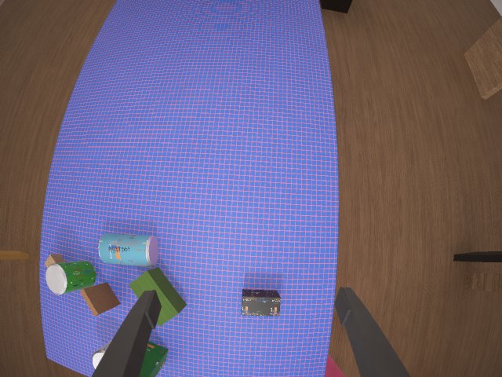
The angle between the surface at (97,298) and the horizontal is 90°.
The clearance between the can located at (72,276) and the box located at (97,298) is 0.9 inches.
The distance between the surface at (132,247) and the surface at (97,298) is 5.6 inches.
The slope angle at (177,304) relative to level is 89°.
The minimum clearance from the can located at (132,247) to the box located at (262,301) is 7.4 inches.
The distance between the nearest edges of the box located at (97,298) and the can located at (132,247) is 2.1 inches.
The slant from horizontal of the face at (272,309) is 0°.
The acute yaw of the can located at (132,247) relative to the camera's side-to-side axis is 2°.
